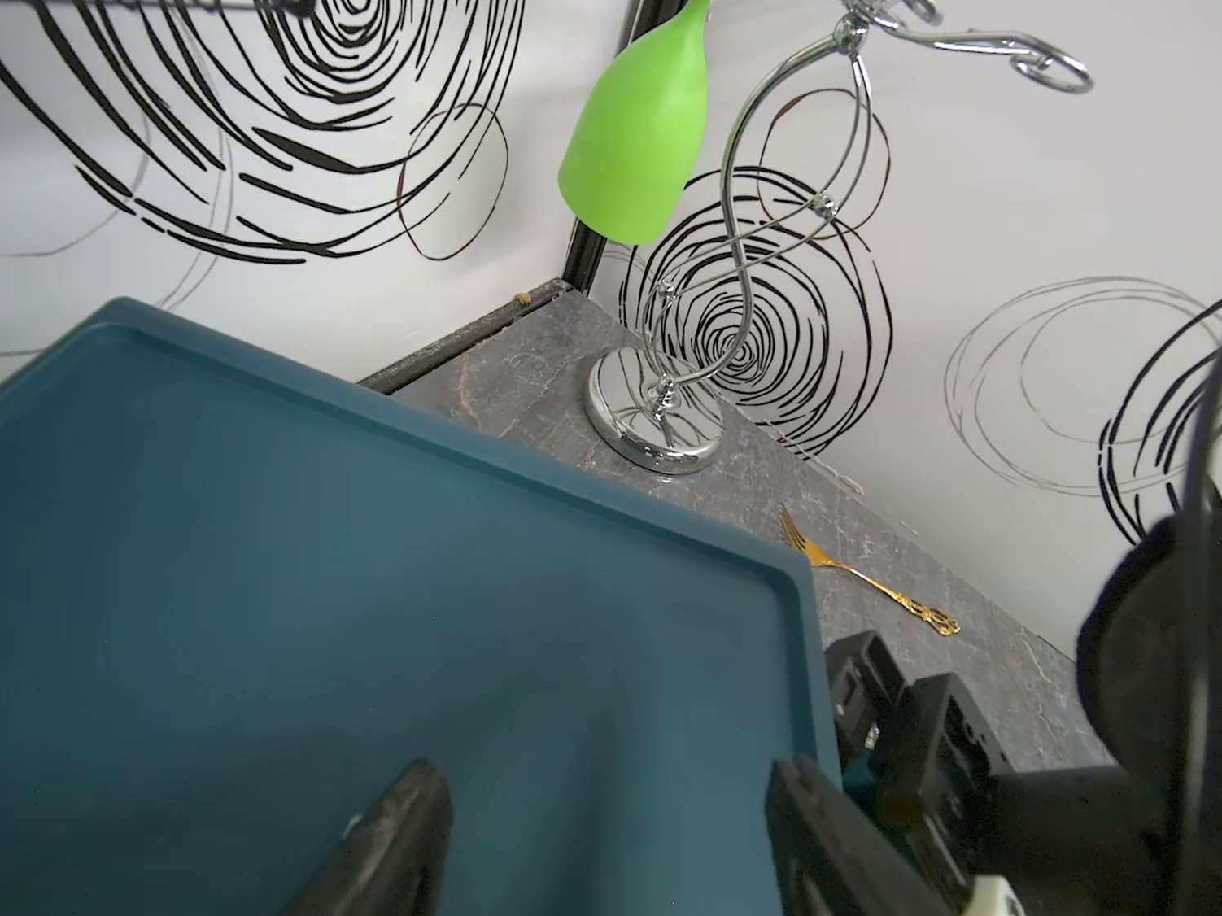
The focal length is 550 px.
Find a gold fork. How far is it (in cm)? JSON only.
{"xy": [935, 617], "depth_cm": 50.8}
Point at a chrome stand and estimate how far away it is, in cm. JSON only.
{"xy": [652, 407], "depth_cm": 52.6}
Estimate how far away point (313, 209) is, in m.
0.35
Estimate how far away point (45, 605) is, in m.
0.10
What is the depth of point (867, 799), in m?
0.15
